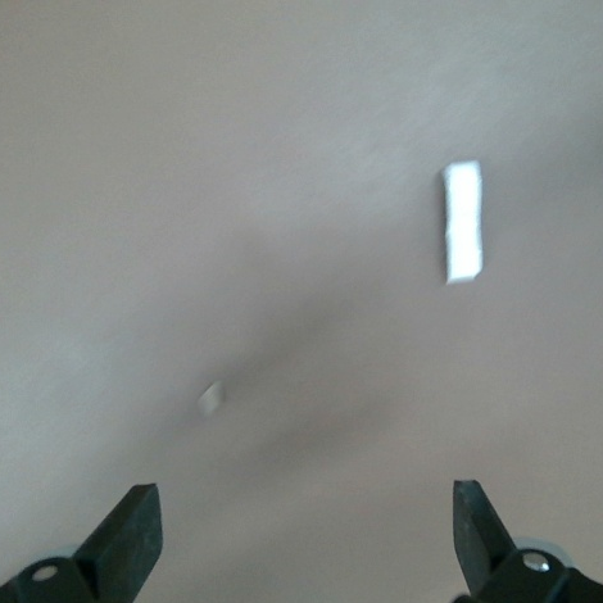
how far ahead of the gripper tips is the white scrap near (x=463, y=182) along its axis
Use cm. 17.4 cm
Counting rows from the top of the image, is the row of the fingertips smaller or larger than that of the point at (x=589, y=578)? Smaller
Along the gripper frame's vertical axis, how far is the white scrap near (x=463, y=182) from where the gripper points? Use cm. 12.3 cm up
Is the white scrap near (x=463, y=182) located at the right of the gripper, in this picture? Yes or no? Yes
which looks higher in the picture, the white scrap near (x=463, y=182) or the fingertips The white scrap near (x=463, y=182)
